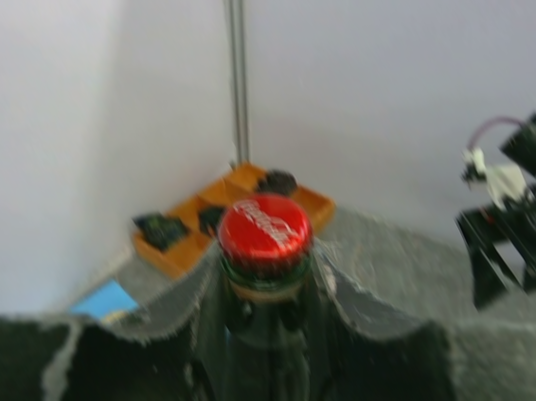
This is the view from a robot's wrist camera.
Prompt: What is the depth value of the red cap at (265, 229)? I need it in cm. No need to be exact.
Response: 10

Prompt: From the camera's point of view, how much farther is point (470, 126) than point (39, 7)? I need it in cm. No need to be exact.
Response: 19

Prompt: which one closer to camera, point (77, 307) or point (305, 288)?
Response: point (305, 288)

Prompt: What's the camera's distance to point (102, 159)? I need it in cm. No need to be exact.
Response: 64

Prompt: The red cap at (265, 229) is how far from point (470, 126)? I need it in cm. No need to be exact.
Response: 69

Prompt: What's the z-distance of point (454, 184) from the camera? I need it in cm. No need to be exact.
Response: 74

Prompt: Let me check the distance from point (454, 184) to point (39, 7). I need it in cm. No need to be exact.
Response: 76

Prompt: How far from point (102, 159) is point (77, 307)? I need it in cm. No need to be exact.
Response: 26

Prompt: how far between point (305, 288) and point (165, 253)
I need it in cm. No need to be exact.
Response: 64

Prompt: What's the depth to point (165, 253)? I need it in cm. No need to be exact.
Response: 70

